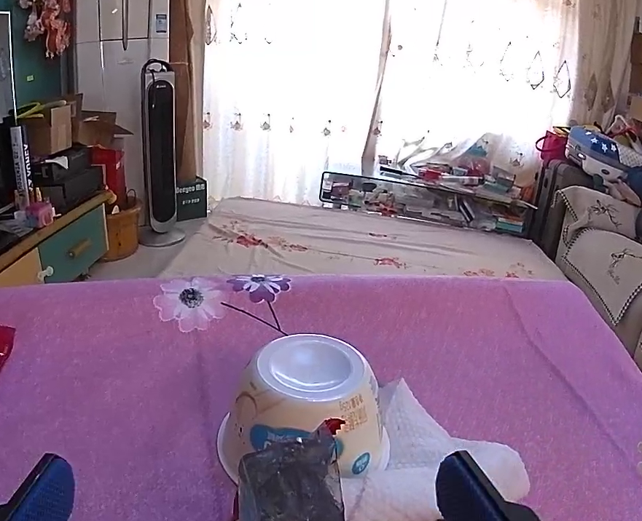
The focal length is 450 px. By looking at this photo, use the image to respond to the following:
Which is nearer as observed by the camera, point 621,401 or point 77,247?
point 621,401

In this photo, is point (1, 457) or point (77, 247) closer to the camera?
point (1, 457)

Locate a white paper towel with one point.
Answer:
[429, 462]

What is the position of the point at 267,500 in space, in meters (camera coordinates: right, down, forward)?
(-0.015, 0.074, 0.124)

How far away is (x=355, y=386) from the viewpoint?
0.200 m

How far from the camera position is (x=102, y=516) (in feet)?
0.543

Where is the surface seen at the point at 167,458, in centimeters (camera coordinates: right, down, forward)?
(-7.9, 10.2, 20.6)

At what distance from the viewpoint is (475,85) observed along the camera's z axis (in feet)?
8.429

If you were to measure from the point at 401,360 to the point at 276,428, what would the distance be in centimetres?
14.0

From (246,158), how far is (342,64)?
0.853 m

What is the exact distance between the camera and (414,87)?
8.616 ft

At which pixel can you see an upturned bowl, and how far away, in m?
(305,404), 0.190 m

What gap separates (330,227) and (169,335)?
192.7cm

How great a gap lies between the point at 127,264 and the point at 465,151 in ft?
6.925

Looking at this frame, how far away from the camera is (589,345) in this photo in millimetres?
355

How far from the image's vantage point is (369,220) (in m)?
2.381

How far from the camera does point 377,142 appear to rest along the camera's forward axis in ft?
9.125

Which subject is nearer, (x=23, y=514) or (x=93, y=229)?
(x=23, y=514)

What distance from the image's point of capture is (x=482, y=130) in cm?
267.6
